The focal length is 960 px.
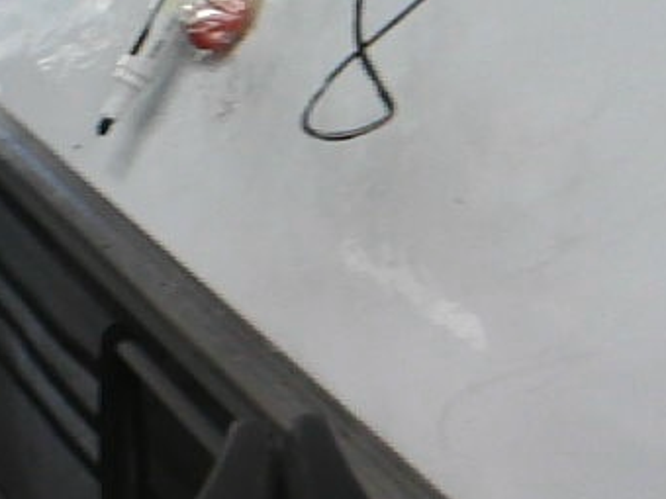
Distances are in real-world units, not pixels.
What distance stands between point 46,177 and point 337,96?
0.487ft

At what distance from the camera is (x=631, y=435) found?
24.0cm

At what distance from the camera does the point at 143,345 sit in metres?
0.423

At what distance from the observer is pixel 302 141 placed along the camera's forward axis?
0.329m

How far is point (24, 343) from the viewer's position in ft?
1.949

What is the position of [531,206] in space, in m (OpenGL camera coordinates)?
(0.056, 0.012, -0.272)

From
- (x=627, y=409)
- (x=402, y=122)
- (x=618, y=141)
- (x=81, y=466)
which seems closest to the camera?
(x=627, y=409)

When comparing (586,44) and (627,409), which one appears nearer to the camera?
(627,409)

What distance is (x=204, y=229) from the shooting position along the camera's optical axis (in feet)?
1.127

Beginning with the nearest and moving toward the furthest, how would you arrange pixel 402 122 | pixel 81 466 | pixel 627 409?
pixel 627 409
pixel 402 122
pixel 81 466

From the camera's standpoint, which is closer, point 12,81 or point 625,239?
point 625,239

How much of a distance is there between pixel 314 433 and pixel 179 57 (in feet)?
0.977

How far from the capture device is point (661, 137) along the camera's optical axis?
10.10 inches

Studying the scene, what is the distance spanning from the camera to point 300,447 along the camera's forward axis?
101 millimetres

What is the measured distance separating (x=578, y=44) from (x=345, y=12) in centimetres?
9.0

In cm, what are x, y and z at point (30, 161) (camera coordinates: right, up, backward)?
(-13.3, 3.9, -41.4)

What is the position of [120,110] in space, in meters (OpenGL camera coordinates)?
(-0.084, 0.055, -0.375)

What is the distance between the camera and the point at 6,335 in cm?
62.0

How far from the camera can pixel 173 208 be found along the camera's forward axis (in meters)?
0.356

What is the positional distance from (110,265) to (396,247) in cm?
12.5

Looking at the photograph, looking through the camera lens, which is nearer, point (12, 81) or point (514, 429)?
point (514, 429)

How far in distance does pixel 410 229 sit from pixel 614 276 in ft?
0.212

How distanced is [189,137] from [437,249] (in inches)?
4.84
